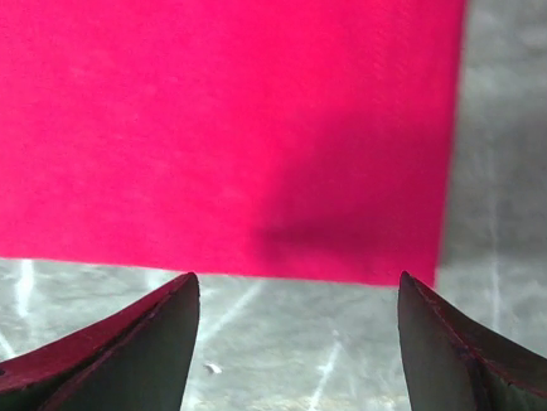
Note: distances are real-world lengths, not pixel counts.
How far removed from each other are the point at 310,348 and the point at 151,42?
0.124m

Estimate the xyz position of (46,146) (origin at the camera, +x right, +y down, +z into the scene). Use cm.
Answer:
(-7.6, -2.0, 17.4)

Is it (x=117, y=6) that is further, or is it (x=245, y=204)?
(x=245, y=204)

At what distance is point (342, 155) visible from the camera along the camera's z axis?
0.156 metres

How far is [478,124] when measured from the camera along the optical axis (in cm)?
14.4

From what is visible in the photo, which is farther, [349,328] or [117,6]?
[349,328]

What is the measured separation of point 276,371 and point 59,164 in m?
0.114

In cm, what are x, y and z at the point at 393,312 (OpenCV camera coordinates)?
(4.5, 3.9, 17.9)

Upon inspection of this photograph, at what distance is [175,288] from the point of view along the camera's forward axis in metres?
0.132

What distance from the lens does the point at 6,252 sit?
0.198 metres

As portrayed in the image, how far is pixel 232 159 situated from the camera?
0.535ft

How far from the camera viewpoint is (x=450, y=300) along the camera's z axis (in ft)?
0.566

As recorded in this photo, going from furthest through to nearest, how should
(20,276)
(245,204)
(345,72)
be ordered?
(20,276), (245,204), (345,72)

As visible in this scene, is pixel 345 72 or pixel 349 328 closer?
pixel 345 72

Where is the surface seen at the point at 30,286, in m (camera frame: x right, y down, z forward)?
(-0.097, 0.033, 0.205)

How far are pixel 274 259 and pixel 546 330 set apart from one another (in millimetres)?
103

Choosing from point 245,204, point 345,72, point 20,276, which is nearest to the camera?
point 345,72

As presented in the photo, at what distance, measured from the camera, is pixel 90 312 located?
0.674 ft

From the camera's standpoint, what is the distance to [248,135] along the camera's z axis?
159 mm

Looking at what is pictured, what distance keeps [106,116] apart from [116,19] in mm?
31

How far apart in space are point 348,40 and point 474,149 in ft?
0.164

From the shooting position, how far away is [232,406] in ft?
0.709

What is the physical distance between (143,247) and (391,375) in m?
0.109
